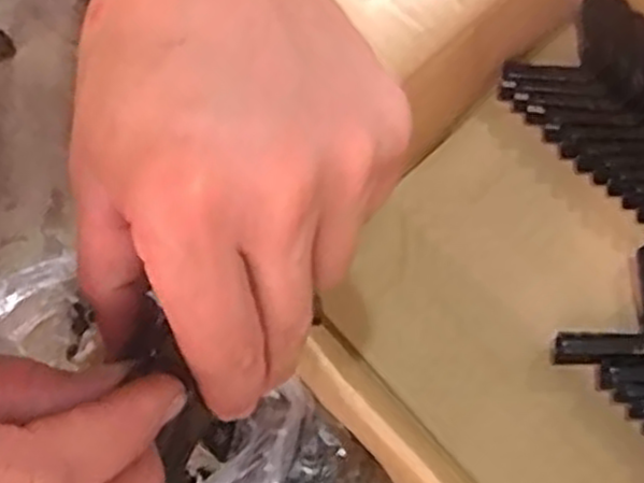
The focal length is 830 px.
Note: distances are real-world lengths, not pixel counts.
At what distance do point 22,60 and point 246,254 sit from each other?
1.350 feet

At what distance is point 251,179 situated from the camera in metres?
0.20

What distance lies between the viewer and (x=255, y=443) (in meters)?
0.43

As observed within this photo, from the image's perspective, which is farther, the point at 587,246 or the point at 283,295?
the point at 587,246

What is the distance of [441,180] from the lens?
0.51 meters

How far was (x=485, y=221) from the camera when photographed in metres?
0.50

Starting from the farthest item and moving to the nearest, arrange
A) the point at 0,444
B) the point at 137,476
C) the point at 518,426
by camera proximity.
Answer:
the point at 518,426
the point at 137,476
the point at 0,444

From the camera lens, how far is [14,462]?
19.1cm

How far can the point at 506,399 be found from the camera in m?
0.47

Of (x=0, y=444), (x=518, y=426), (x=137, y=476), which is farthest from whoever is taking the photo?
(x=518, y=426)

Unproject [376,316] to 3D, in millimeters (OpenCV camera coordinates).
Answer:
(32, 44, 486)

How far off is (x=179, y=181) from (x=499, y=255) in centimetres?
32.2

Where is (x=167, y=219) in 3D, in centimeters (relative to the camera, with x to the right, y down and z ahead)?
(-3.8, -0.5, 20.6)

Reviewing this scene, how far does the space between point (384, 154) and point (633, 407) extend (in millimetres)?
306

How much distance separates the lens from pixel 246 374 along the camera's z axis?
9.36 inches

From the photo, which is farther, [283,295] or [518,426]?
[518,426]

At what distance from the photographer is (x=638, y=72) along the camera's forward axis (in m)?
0.47

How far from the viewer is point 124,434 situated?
0.21 meters

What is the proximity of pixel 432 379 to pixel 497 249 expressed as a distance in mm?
87

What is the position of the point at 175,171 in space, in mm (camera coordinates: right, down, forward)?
(-35, -17, 203)

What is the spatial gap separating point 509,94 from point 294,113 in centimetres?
33.0

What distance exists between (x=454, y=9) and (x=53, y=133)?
28.6 cm

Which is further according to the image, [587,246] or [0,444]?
[587,246]
